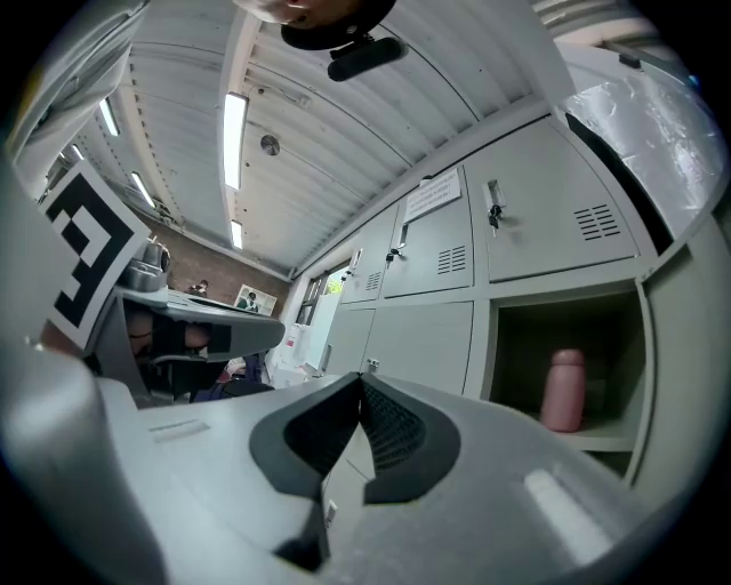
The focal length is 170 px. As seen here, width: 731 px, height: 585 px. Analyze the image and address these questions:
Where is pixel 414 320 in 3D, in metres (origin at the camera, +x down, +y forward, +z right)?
(0.077, 0.384, 0.119)

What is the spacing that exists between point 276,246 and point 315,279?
123.2cm

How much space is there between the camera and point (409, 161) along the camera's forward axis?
55.60 inches

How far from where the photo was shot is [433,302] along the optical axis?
1.181 ft

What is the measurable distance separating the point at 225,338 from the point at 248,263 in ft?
16.33

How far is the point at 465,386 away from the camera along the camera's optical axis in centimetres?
23.3

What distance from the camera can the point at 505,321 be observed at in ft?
0.88

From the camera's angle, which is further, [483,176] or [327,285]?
[327,285]

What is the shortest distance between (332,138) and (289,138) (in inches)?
18.85

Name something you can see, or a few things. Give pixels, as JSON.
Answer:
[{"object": "pink bottle", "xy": [562, 391]}]

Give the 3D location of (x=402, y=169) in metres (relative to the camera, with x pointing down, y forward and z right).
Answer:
(-1.190, 1.518, 0.406)

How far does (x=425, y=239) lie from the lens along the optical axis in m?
0.46

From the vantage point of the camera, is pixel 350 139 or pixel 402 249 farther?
pixel 350 139

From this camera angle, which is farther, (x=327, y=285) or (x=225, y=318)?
(x=327, y=285)

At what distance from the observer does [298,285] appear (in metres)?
4.16

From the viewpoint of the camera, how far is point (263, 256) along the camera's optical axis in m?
4.49

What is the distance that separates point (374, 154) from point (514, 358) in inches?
73.37

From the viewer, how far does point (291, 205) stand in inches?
92.58
